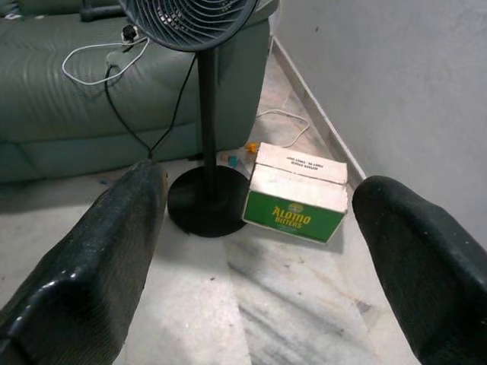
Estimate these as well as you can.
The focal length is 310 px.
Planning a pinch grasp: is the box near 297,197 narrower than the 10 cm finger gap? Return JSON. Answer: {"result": false}
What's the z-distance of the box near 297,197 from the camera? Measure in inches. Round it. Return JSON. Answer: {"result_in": 33}
